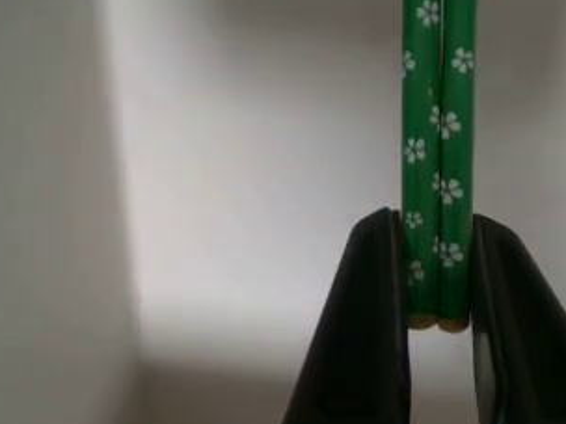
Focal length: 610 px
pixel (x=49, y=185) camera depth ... 173 millimeters.
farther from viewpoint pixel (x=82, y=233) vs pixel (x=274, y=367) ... Pixel (x=274, y=367).
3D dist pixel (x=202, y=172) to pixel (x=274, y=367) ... 74 millimeters.
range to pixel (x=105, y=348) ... 204 millimeters.
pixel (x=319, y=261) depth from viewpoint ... 197 millimeters.
